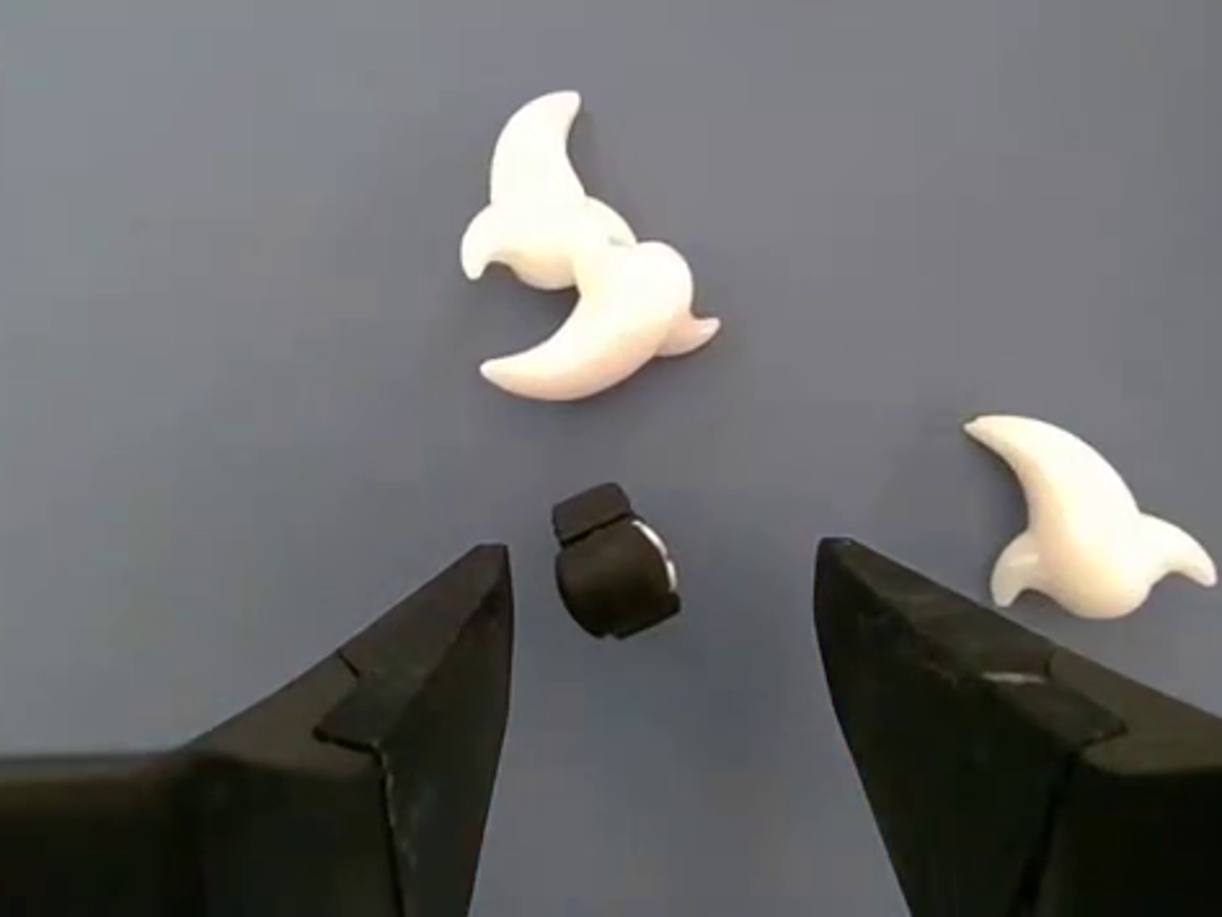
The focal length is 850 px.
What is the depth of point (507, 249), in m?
0.120
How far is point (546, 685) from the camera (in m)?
0.125
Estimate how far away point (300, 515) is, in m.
0.126
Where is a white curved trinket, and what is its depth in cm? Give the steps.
Position in the image: (1091, 554)
Edges: (1080, 439), (1110, 618)
Span in the image = √((1110 − 1080)² + (618 − 439)²) = 181 px
Physical span ≈ 2.5 cm
Depth = focal length × physical span / span in the image = 850 × 2.5 / 181 = 11.7 cm
